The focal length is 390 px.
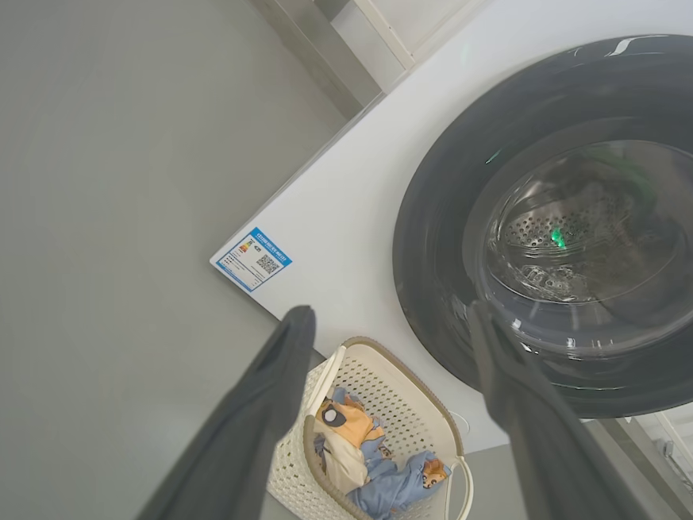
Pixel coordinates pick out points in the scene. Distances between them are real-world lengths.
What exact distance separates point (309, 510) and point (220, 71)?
2.631 ft

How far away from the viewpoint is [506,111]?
1.093ft

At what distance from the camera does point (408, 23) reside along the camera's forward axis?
1009 mm

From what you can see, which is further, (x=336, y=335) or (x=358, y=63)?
(x=358, y=63)

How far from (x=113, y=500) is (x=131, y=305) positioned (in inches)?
7.99

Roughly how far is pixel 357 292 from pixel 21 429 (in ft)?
1.170

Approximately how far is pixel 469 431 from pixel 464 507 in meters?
0.163

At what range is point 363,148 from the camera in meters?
0.416

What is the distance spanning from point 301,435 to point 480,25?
18.23 inches

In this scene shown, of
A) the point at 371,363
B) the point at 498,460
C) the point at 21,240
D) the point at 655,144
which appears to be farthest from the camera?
the point at 498,460

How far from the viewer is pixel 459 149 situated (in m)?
0.364

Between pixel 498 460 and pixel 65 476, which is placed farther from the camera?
pixel 498 460

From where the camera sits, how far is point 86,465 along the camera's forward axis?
0.406m

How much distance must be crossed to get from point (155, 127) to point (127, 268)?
25.5 cm

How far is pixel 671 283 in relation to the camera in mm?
426

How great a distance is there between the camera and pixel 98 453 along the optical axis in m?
0.417

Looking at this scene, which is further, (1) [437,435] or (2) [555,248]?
(1) [437,435]

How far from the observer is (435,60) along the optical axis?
35.3cm

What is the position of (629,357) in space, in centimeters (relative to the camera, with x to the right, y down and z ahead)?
(36.5, 12.8, 46.8)

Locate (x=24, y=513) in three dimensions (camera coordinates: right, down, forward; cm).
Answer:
(-27.0, 21.3, 36.3)

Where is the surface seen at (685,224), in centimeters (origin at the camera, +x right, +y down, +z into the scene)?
(37.2, -3.8, 38.4)

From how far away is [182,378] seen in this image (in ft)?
1.656

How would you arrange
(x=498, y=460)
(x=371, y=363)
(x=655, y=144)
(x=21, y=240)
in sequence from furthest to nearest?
(x=498, y=460) → (x=371, y=363) → (x=21, y=240) → (x=655, y=144)
